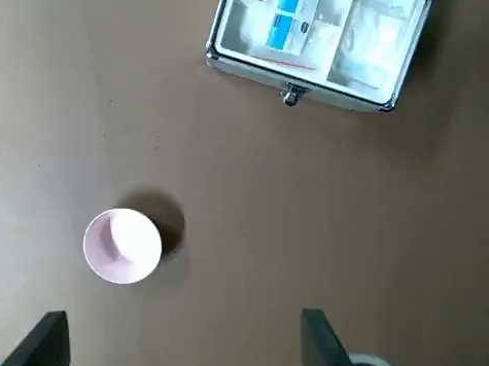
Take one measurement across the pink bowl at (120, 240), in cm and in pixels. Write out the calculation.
Actual size ≈ 11.6 cm
Edge pixels: (122, 209), (122, 283)
Size in pixels = 283 - 209 = 74 px
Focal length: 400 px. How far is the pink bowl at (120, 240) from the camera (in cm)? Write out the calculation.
Depth = focal length × actual size / size in pixels = 400 × 11.6 / 74 = 62.7 cm
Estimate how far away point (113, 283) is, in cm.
66.5
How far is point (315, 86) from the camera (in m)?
0.506
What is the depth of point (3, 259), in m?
0.659
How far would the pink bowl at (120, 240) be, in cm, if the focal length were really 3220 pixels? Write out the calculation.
Depth = focal length × actual size / size in pixels = 3220 × 11.6 / 74 = 504.8 cm
